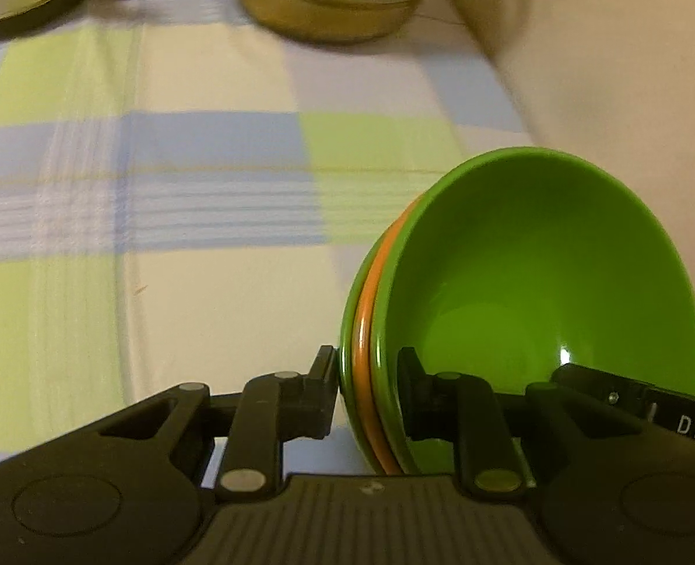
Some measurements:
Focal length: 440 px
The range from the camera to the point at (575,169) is 157 mm.
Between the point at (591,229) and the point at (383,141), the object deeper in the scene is the point at (383,141).
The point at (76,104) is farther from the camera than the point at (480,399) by 249 mm.
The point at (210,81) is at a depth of 392 mm.
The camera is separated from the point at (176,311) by 304 mm.
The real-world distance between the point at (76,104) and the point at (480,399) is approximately 436 mm.
